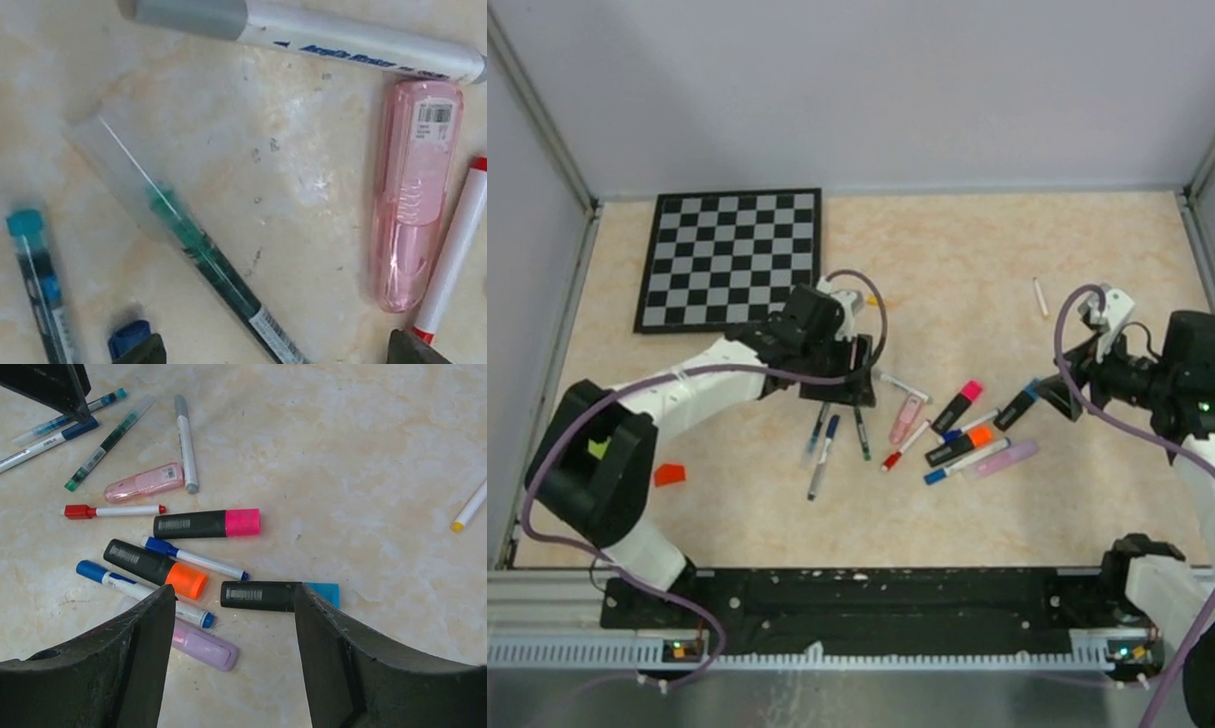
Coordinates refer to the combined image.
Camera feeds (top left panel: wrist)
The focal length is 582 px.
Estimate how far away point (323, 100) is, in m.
0.19
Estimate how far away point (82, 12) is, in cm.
15.9
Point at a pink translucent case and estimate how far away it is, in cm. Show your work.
Pixel: (418, 190)
Endpoints: (390, 312), (428, 81)
Span in the image = √((428 − 390)² + (312 − 81)²) = 234 px
Actual span ≈ 8.4 cm
Distance from the camera = focal length × actual span / span in the image = 582 × 8.4 / 234 = 20.9 cm
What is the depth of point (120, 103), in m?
0.17
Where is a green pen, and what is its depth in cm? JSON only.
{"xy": [237, 292], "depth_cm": 19.5}
